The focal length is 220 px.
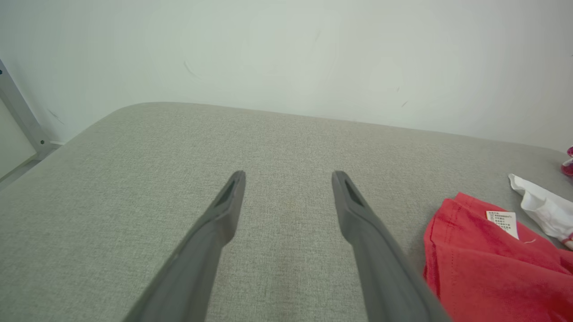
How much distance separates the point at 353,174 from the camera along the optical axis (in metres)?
0.270

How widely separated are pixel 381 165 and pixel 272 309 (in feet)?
0.710

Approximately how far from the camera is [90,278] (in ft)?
0.527

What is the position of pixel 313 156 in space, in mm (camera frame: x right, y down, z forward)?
(40, 2, 293)

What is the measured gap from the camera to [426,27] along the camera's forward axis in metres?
0.467

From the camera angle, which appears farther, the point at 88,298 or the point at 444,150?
the point at 444,150

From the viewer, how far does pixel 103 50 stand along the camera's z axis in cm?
49.7

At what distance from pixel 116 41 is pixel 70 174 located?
1.302ft

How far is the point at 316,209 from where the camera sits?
0.734ft

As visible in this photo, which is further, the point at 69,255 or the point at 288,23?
the point at 288,23

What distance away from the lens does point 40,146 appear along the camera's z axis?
1.991 feet

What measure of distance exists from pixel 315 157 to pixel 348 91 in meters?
0.329

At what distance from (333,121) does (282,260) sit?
0.288 metres

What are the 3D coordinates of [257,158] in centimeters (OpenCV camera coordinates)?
(-3.4, 0.5, 27.9)

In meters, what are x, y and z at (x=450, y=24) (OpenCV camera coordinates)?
(0.367, -0.290, 0.462)

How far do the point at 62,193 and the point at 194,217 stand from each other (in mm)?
151

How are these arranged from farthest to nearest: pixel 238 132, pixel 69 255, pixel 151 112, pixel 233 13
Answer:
pixel 233 13 → pixel 151 112 → pixel 238 132 → pixel 69 255

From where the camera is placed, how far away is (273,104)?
57.2cm

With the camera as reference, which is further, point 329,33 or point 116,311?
point 329,33

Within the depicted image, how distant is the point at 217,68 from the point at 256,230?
0.445 m

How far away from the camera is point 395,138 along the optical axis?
0.372 meters

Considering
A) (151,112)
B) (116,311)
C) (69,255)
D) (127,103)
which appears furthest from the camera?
(127,103)

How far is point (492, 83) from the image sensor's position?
0.528 metres
